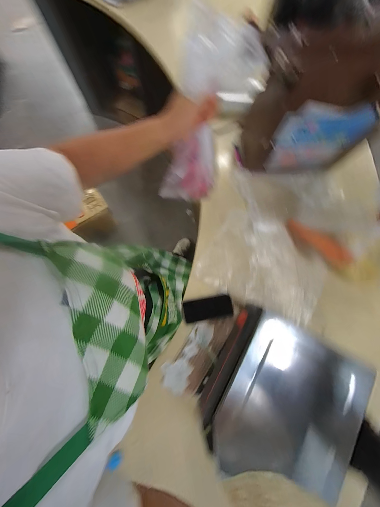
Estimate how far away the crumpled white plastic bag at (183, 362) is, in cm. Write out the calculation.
Endpoints: (207, 322), (168, 390)
Real size ≈ 24.3 cm
Size in the image = √((207 - 168)² + (390 - 322)²) = 78 px
Focal length ≈ 190 px
Distance from the camera = focal length × real size / size in the image = 190 × 24.3 / 78 = 59.2 cm
